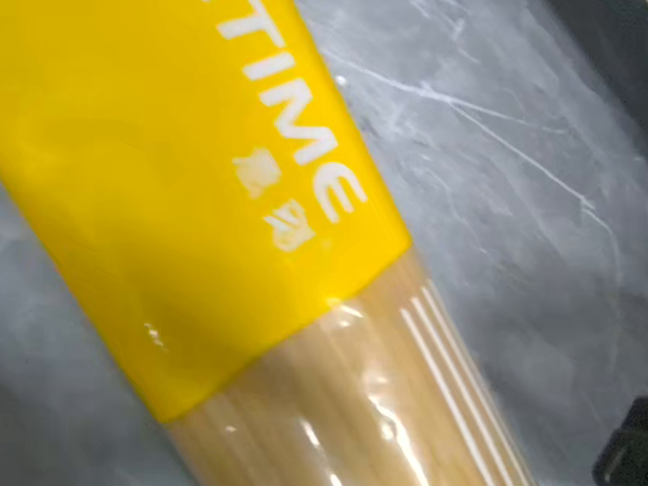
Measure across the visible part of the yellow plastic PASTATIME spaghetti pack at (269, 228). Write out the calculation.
Physical size ≈ 7.5 cm
Endpoints: (102, 335), (373, 163)
Size in the image = √((373 - 102)² + (335 - 163)²) = 321 px
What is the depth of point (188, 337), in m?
0.112
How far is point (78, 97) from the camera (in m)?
0.103
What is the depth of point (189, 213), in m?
0.110
